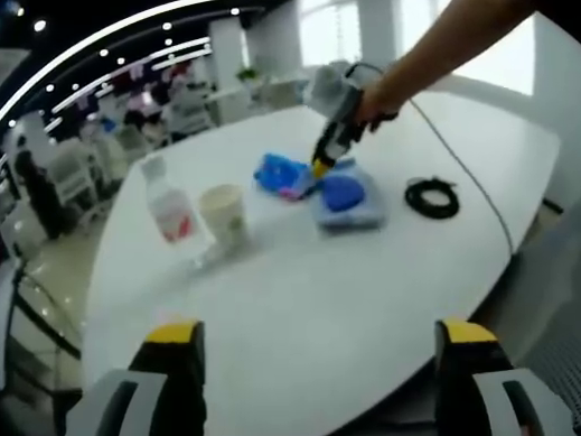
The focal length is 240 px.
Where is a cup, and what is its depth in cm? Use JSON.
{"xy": [221, 203], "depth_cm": 31.9}
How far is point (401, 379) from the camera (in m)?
0.185
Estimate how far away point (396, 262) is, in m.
0.304
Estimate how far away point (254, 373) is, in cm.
20.3
